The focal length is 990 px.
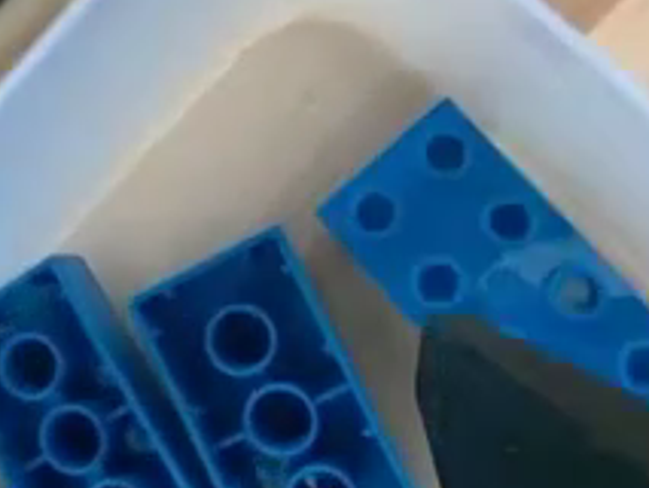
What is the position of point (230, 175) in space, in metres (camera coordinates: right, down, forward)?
(-0.020, -0.014, 0.207)

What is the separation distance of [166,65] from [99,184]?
29mm

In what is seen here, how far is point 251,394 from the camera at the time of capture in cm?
18.7

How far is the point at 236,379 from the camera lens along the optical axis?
0.187m

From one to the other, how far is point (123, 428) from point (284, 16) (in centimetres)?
9.0

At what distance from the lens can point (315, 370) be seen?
18.8cm

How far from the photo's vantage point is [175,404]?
182mm

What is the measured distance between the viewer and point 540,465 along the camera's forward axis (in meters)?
0.089

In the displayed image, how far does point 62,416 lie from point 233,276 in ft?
0.139

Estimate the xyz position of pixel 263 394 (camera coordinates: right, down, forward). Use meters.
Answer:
(-0.012, 0.027, 0.182)

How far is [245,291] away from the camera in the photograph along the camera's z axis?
0.627ft

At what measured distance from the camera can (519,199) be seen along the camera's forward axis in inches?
7.06

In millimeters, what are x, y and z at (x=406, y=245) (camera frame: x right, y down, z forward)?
(13, 0, 182)

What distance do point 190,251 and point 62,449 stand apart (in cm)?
4.9

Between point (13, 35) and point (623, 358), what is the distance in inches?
5.30

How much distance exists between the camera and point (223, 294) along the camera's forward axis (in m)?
0.191

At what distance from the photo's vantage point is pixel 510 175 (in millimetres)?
182
